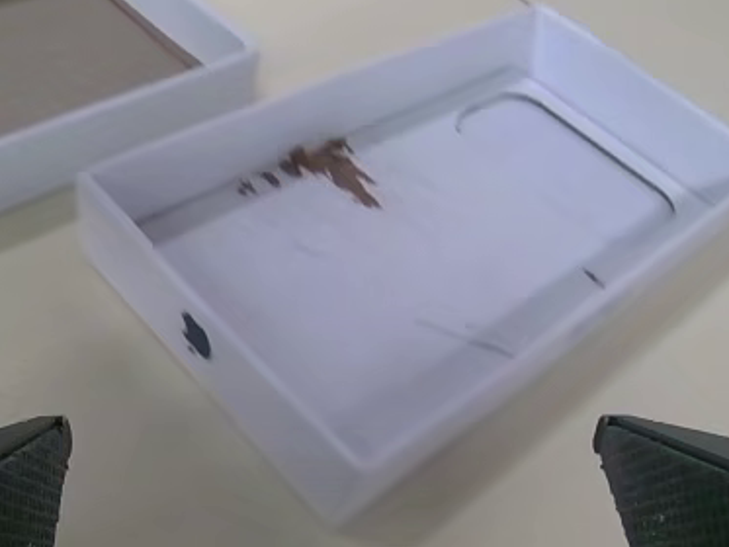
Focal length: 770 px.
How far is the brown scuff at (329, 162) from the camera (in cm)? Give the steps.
Real size ≈ 2.7 cm
Endpoints: (295, 148), (375, 181)
Size in pixels = √((375 - 295)² + (181 - 148)²) = 87 px
Distance = focal length · real size / size in pixels = 770 · 2.7 / 87 = 23.9 cm
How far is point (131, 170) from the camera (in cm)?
20.6
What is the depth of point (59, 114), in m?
0.238
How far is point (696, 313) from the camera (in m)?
0.241
